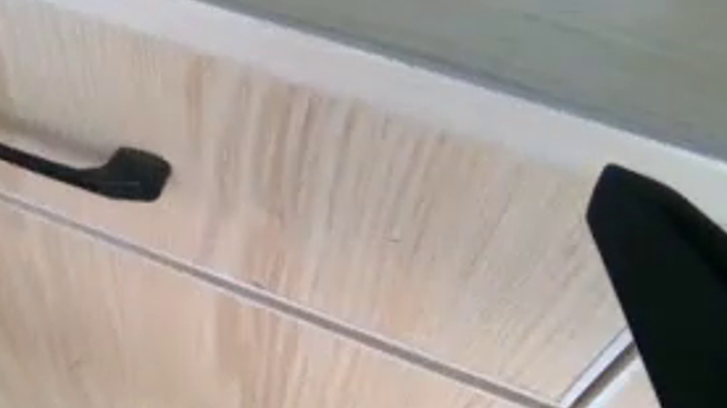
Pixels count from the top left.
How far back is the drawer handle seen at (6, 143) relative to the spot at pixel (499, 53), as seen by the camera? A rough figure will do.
3 inches
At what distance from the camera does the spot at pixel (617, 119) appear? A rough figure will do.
9 inches
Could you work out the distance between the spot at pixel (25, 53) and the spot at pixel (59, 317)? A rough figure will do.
8 inches
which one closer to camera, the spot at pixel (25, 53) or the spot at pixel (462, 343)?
the spot at pixel (25, 53)
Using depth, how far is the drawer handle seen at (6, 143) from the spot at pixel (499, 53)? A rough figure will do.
8 inches
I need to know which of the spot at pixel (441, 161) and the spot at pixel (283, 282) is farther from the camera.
the spot at pixel (283, 282)
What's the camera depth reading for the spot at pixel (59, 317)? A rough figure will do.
17 inches
